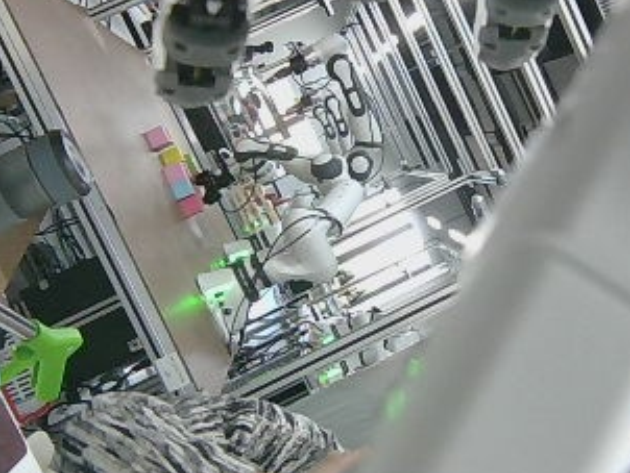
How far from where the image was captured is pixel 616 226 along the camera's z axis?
3.36 inches

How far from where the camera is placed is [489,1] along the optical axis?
0.19 metres

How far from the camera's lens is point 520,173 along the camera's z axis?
0.312ft

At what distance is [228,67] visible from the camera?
0.633ft

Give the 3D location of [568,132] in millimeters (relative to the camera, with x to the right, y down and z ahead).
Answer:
(24, -10, 90)

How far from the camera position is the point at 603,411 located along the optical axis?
0.09m

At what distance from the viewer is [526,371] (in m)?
0.09

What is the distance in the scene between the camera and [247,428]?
4.674 feet

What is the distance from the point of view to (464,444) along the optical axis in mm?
88

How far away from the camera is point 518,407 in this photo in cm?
8.7

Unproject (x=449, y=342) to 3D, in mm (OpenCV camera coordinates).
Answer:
(13, 10, 92)

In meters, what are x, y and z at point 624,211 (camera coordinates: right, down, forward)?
(0.028, -0.002, 0.085)
